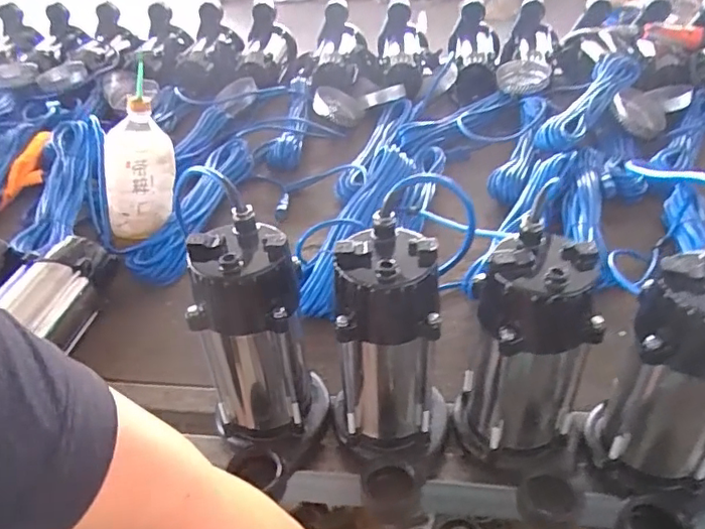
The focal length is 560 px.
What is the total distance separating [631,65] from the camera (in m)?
1.11

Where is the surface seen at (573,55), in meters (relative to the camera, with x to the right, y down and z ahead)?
(0.493, -0.465, 1.251)

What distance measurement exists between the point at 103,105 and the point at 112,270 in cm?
54.9

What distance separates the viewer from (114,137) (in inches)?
32.08

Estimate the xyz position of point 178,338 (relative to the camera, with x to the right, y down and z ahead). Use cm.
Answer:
(-23.5, 10.0, 76.7)

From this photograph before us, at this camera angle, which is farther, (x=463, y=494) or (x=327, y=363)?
(x=327, y=363)

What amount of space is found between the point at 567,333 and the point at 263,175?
712mm

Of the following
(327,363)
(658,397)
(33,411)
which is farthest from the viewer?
(327,363)

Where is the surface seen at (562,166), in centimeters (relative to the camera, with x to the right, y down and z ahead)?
(32.9, -15.3, 87.8)

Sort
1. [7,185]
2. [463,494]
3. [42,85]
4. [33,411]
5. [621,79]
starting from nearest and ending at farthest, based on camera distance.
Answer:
[33,411] < [463,494] < [7,185] < [621,79] < [42,85]

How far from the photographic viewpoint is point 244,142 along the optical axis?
1.01 meters

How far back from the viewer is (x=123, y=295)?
0.76m

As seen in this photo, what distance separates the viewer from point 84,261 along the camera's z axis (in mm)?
710

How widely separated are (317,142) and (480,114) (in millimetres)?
318

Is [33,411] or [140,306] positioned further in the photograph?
[140,306]

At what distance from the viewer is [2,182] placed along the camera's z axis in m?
0.96

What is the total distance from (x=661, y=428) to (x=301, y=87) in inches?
36.83

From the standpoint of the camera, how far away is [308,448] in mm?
580

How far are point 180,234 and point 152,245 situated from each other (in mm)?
41

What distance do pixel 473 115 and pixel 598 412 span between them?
0.64 m

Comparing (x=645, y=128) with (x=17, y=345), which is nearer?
(x=17, y=345)

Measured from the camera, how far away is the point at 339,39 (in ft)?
4.23

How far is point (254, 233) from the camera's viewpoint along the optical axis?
501 millimetres
